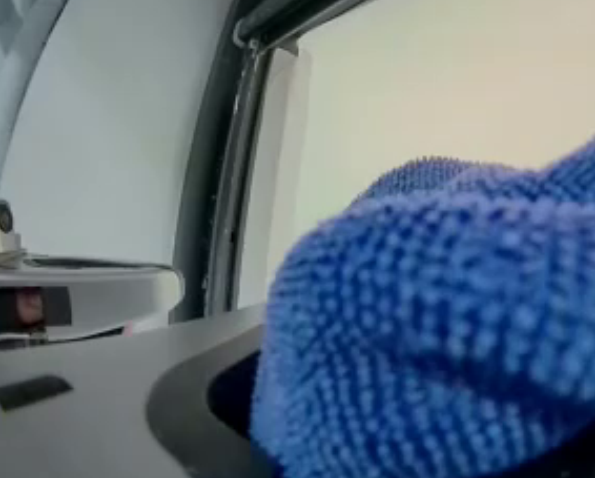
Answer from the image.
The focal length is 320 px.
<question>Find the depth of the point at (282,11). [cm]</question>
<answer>Around 37.3 cm</answer>
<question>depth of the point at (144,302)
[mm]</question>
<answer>Around 178 mm</answer>
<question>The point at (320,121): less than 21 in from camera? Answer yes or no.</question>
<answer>Yes</answer>
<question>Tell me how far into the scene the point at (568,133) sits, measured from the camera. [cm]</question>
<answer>Around 19.1 cm</answer>
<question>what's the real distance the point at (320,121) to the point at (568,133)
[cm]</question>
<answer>Around 31.7 cm</answer>
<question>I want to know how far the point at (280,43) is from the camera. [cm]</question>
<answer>Around 45.0 cm</answer>
